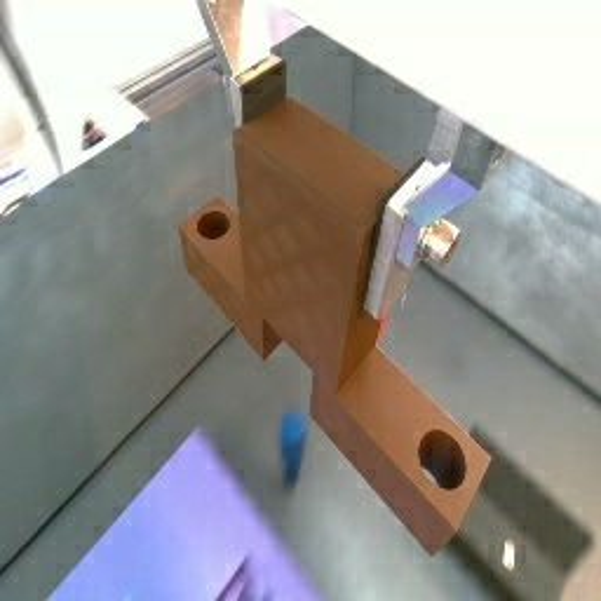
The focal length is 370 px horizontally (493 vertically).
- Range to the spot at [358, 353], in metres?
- around 0.167m
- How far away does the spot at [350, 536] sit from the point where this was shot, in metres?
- around 0.362m
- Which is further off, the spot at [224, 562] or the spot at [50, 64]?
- the spot at [50, 64]
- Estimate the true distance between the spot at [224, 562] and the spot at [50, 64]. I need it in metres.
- around 0.664m
